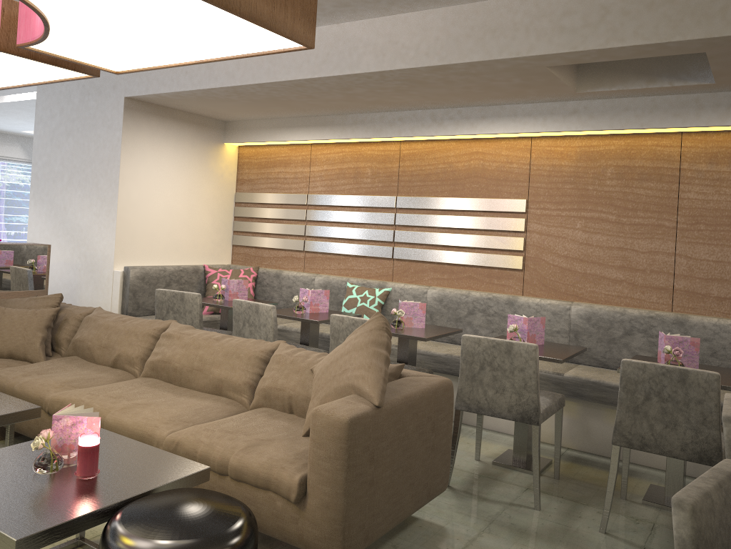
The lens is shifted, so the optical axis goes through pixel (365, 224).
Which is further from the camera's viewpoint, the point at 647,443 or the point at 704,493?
the point at 647,443

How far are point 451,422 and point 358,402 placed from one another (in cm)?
66

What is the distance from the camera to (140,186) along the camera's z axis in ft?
16.9

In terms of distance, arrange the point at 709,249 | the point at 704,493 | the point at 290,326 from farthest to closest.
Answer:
the point at 290,326 → the point at 709,249 → the point at 704,493

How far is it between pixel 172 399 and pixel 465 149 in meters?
2.82

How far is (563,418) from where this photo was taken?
12.7 feet

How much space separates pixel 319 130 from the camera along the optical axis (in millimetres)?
5294

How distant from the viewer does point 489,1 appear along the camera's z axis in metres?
3.34

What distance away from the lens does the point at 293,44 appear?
2312 mm

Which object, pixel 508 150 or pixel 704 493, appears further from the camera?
pixel 508 150

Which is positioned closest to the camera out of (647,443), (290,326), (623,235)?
(647,443)

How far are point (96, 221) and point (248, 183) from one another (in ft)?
4.66

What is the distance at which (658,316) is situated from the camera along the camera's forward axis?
12.7ft

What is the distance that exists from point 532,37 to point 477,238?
71.3 inches

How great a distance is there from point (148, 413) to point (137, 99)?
305 centimetres

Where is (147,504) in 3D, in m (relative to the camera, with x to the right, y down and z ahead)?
(-0.61, 0.78, 1.77)

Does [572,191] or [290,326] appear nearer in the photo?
[572,191]

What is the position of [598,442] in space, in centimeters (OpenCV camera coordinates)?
(138, 129, 374)

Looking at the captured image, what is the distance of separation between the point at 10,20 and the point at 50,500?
1934 mm

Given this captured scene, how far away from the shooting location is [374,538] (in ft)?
7.36

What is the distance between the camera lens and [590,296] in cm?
424

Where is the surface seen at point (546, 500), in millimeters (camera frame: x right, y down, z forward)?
(870, 1325, 3033)

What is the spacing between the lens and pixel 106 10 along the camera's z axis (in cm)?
205
